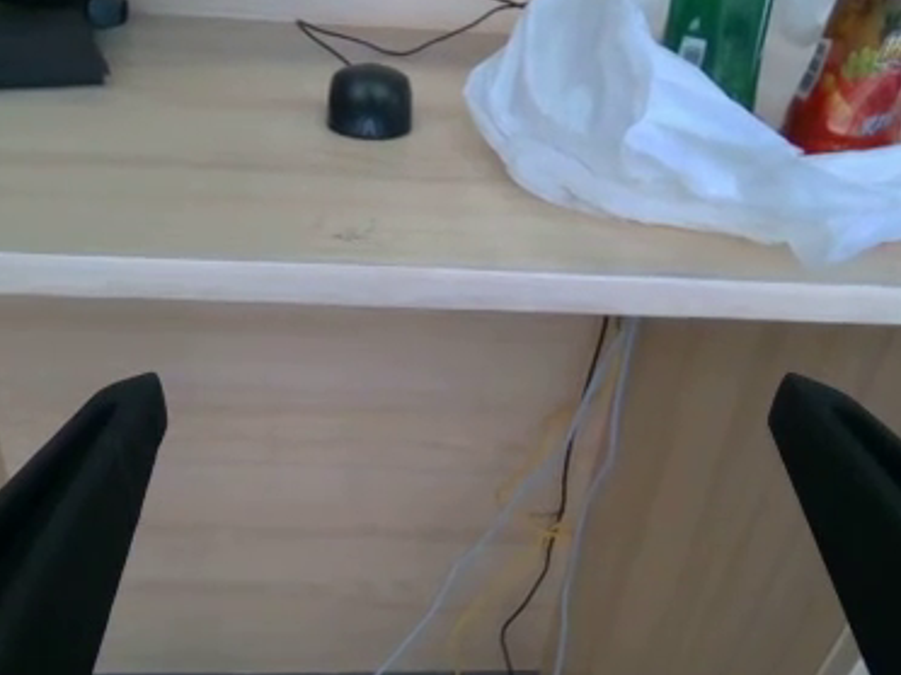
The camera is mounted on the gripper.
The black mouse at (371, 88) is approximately 4.7 centimeters in width.
